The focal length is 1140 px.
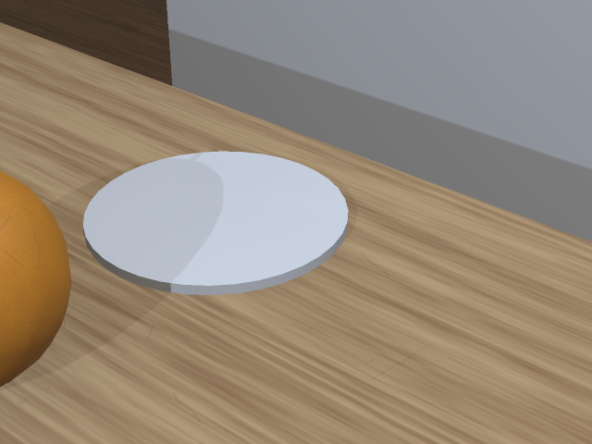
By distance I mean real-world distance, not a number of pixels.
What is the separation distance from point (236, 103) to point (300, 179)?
22.82 inches

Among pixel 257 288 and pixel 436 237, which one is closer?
pixel 257 288

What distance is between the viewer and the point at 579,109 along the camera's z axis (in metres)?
0.798

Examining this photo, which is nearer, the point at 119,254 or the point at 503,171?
the point at 119,254

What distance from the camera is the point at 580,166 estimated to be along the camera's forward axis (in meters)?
0.816

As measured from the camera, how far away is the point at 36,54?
23.15 inches

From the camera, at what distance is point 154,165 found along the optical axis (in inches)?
18.64

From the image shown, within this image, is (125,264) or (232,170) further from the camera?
(232,170)

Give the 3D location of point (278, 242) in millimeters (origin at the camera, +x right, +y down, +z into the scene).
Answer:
(-6, 8, 420)

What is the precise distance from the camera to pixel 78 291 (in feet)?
1.315

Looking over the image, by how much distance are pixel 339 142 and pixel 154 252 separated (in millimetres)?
563

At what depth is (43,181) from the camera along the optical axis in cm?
47.0

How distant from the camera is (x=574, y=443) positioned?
33.2 cm

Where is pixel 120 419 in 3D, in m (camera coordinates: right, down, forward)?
(-0.053, 0.059, 0.342)

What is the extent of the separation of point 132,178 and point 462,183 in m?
0.474

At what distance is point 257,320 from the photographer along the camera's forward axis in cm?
38.5

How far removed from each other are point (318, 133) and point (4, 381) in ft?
2.168
